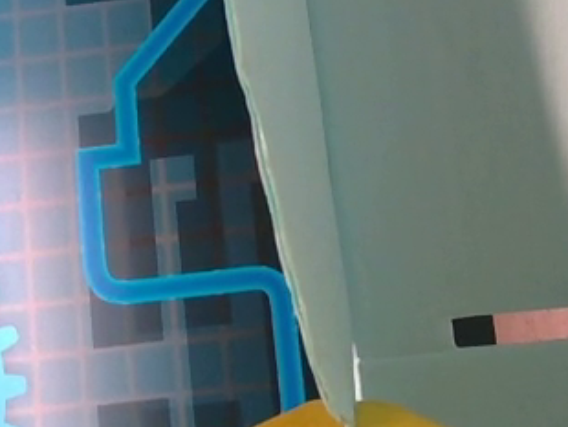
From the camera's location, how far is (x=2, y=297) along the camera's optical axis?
0.551m

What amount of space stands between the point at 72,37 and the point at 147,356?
251 mm

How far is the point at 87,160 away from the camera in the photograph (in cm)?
55.3

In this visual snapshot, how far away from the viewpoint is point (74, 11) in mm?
565

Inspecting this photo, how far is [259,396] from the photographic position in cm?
52.2

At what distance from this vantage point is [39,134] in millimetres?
559

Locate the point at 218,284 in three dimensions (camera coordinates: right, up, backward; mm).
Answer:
(-47, -52, -533)

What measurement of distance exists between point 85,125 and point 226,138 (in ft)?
0.359

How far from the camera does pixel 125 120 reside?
553 millimetres

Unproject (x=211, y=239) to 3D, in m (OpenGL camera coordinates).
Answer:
(-0.052, -0.018, -0.537)

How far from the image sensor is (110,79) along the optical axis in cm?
55.7

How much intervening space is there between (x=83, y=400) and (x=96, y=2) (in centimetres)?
30.2

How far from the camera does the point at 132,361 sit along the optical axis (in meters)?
0.536

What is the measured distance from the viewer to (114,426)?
0.533 meters

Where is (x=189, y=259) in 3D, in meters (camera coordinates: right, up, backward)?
(-0.069, -0.033, -0.538)
